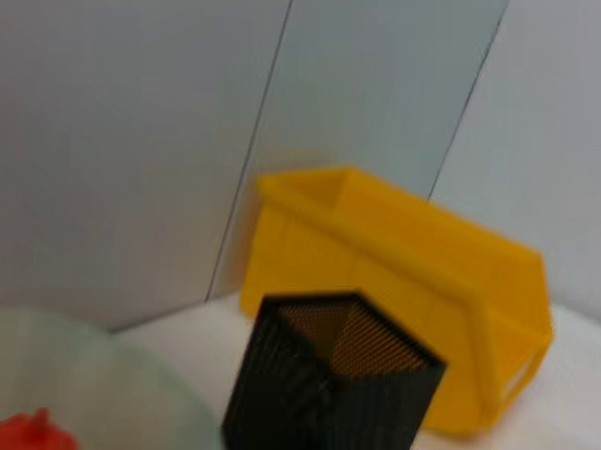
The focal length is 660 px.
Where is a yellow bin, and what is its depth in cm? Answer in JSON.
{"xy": [463, 287], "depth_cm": 42.3}
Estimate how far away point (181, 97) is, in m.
0.421
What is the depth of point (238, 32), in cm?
43.6
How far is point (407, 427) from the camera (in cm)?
34.7
